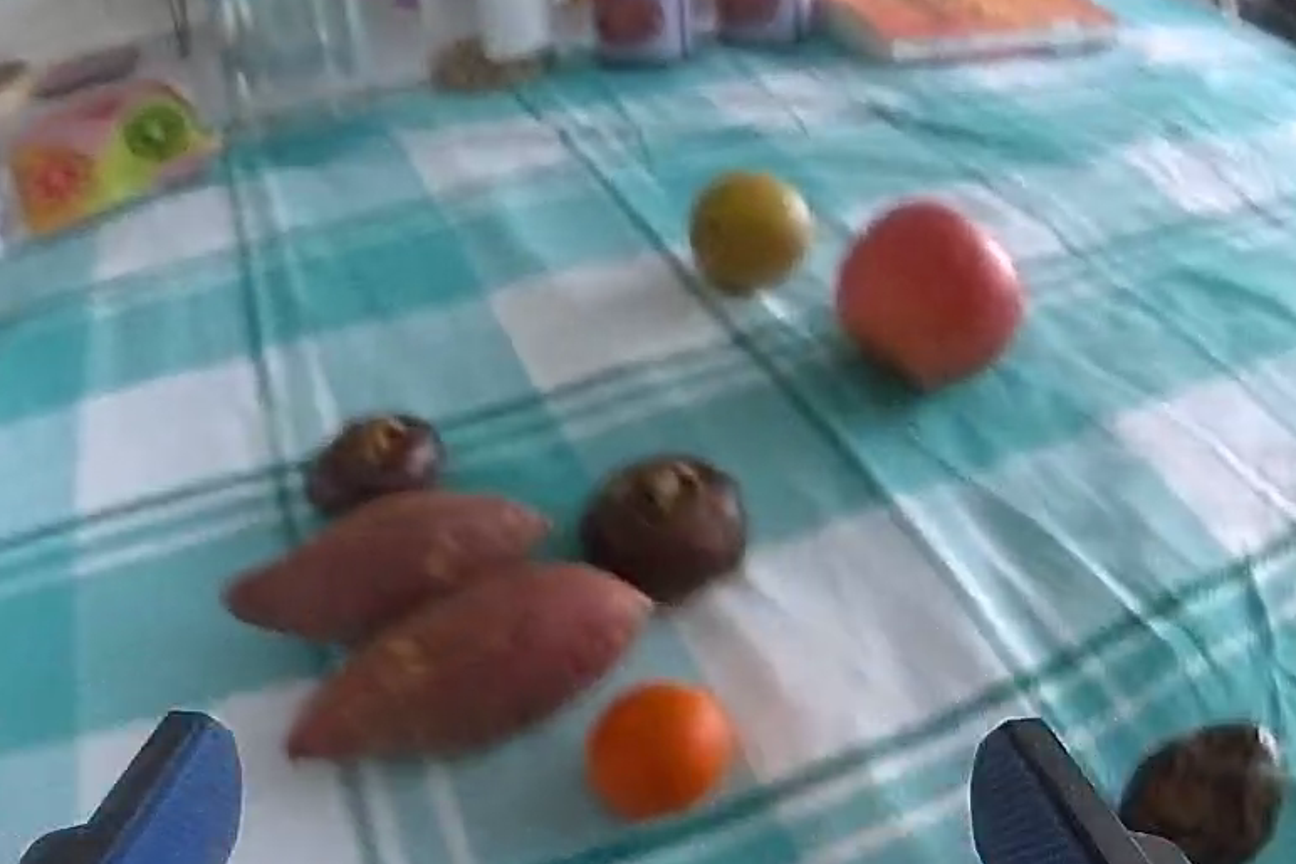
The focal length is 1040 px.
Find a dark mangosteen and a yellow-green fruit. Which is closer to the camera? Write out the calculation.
Dark mangosteen: pixel (371, 460), depth ≈ 32.7 cm
Yellow-green fruit: pixel (749, 229), depth ≈ 39.9 cm
Compare the depths: 32.7 < 39.9
Closer to the camera: dark mangosteen
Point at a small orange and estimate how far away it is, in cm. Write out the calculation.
Pixel: (657, 749)
Opposite edges: (602, 806), (714, 695)
Apparent size = sqrt((714 - 602)^2 + (806 - 695)^2) = 158 px
Real size ≈ 3.8 cm
Depth = focal length * real size / apparent size = 1040 * 3.8 / 158 = 25.0 cm
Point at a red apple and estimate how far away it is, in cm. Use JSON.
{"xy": [929, 292], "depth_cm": 33.2}
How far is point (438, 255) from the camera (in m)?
0.459
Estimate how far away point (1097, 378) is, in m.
0.368
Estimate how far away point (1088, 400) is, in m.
0.357
